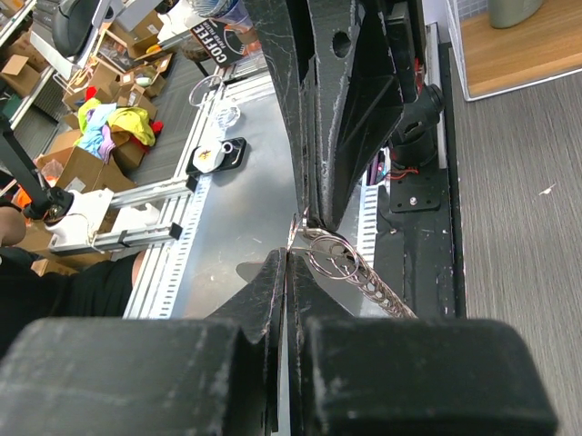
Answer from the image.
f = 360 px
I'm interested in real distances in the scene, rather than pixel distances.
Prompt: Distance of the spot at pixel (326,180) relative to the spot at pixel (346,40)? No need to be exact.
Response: around 2 in

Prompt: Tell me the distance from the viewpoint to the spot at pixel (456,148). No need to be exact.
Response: around 21 in

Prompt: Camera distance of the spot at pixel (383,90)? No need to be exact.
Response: around 7 in

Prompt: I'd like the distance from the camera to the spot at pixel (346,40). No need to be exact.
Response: around 6 in

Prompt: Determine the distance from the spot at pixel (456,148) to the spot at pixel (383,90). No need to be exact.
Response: around 16 in

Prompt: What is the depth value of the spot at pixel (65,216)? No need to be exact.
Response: around 31 in

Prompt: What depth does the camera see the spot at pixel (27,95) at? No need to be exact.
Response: around 121 in

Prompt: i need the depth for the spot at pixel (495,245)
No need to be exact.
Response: around 17 in

